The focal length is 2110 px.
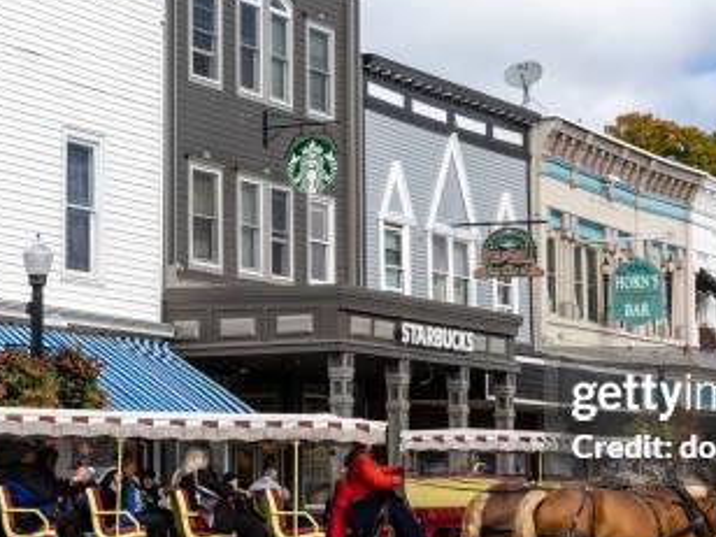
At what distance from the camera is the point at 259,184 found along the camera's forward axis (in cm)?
3759

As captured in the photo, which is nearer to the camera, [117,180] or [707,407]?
[117,180]

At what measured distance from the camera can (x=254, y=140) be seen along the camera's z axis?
123 ft

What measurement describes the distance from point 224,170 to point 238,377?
3.80m

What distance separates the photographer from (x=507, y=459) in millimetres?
30123

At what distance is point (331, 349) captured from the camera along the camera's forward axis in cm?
3397

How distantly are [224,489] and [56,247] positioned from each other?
13.8m

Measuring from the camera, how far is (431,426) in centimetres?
4284

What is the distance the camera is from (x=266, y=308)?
1361 inches

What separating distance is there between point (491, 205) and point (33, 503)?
27.9 m

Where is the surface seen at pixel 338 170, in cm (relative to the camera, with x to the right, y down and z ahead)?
(-37, -183, 3967)

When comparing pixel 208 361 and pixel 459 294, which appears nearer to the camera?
pixel 208 361

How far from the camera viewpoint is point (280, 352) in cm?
3427

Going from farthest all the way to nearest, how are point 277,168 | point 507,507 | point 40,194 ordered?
point 277,168 > point 40,194 > point 507,507

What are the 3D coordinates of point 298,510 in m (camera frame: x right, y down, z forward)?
(-0.54, 2.20, 19.28)

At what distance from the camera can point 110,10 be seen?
33.9 meters

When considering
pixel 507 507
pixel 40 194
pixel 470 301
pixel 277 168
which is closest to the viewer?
pixel 507 507

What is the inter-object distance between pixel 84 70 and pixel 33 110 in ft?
5.04

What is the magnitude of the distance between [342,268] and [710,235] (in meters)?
20.5

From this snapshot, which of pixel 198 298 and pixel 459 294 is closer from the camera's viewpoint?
pixel 198 298

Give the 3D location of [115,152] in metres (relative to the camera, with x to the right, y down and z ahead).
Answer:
(-3.88, -1.86, 33.83)

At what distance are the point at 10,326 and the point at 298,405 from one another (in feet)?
28.4

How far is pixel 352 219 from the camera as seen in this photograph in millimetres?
39983
